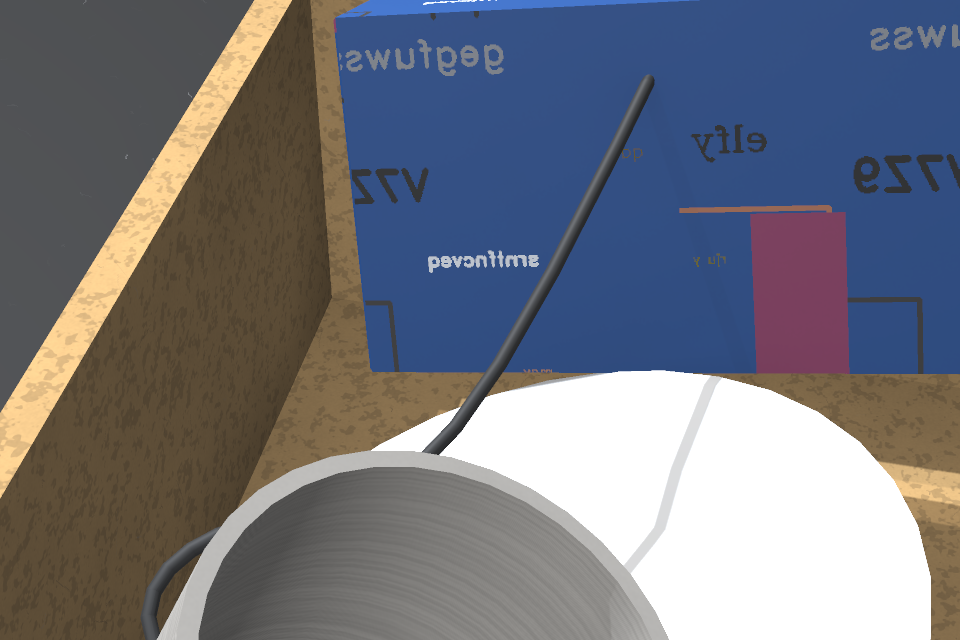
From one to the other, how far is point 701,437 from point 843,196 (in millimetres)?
64

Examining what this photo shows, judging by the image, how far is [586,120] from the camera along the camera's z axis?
43.2 centimetres

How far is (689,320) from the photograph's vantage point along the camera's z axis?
44.1 cm

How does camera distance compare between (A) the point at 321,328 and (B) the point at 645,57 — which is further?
(A) the point at 321,328

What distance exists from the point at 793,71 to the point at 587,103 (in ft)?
0.16

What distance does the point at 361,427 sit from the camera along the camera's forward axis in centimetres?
54.5

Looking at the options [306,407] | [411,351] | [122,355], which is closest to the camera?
[122,355]

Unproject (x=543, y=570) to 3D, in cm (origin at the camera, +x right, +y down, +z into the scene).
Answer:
(1.0, 4.0, 30.0)

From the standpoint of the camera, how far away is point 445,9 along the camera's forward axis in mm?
437

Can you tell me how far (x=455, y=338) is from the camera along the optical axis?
45.7cm

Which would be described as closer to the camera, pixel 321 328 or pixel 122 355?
pixel 122 355

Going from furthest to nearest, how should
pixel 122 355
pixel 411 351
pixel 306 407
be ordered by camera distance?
1. pixel 306 407
2. pixel 411 351
3. pixel 122 355

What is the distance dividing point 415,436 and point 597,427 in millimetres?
46

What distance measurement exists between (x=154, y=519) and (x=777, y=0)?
0.19 metres

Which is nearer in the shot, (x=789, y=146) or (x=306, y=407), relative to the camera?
(x=789, y=146)

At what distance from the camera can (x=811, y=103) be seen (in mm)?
418

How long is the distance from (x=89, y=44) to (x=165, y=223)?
302mm

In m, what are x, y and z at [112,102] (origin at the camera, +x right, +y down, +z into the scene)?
(-0.135, -0.080, 0.681)

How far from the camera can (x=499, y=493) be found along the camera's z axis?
0.29 metres

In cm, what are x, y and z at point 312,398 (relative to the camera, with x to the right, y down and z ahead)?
(-5.0, 2.3, 55.5)

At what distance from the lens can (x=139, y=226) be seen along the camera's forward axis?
0.43 m

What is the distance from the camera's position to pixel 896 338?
0.43m

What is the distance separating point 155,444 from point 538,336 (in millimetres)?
96
